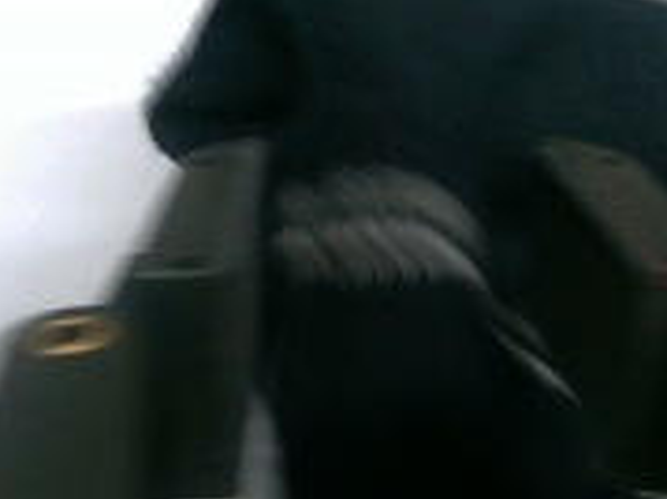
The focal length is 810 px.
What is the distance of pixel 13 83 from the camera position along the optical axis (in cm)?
17.7

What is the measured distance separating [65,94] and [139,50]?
2.0cm

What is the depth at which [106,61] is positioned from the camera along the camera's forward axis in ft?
0.601

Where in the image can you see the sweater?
(389, 374)

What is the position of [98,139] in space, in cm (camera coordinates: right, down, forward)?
(-4.9, -2.3, 17.3)

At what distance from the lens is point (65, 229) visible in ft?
0.529

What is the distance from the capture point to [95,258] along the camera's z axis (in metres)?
0.159

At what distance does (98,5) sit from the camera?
0.628 feet

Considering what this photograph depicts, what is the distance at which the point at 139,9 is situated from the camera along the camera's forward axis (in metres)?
0.193

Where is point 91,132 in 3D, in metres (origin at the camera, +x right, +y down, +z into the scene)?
(-0.051, -0.025, 0.173)

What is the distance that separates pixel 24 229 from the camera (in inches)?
6.30

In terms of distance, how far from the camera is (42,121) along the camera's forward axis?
17.3cm
